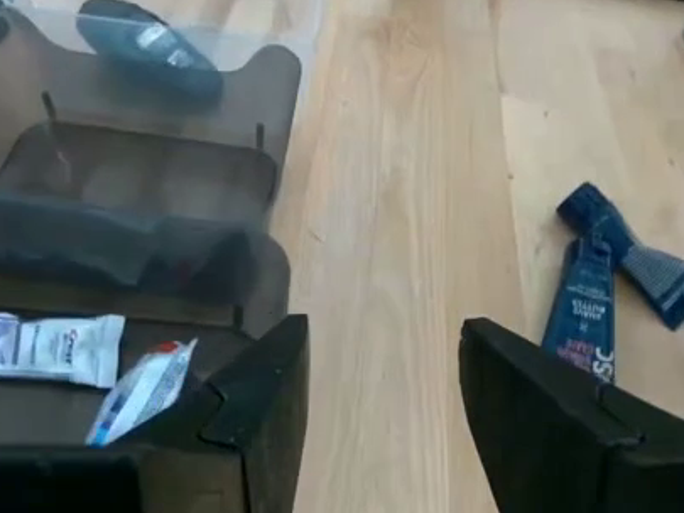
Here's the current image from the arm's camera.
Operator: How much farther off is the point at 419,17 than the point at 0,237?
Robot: 252mm
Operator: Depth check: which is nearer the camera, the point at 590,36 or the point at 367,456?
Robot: The point at 367,456
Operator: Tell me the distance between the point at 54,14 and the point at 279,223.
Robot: 187mm
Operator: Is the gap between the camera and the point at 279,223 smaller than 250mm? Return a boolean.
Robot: False
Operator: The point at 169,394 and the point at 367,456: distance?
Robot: 102mm
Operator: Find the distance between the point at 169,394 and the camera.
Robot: 256mm
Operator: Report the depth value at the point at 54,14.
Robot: 323mm
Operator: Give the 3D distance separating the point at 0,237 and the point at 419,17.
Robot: 408mm
